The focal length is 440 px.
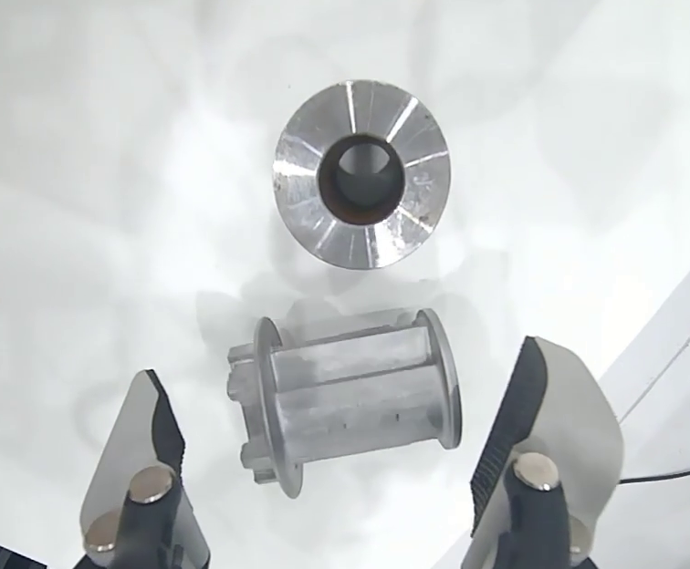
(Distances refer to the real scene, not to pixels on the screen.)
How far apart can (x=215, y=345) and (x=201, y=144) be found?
7.1 centimetres

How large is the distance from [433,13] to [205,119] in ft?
0.242

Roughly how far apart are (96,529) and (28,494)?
0.174 m

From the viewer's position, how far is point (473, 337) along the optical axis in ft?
0.514

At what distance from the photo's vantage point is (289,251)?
15.2 centimetres

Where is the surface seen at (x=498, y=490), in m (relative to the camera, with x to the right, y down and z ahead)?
(0.028, 0.038, 0.076)

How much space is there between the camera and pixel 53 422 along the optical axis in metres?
0.183

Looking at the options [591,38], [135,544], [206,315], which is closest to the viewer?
[135,544]

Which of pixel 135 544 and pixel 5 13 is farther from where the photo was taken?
pixel 5 13

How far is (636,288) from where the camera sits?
147 millimetres

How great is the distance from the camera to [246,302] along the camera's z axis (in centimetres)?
15.9

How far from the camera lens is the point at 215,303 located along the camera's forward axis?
0.160 meters

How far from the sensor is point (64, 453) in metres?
0.189

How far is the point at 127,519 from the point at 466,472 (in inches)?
5.47

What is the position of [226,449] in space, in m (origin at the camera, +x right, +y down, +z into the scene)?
(-0.051, 0.071, 0.181)

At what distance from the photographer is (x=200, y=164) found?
146 millimetres

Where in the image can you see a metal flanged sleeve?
[349, 404]
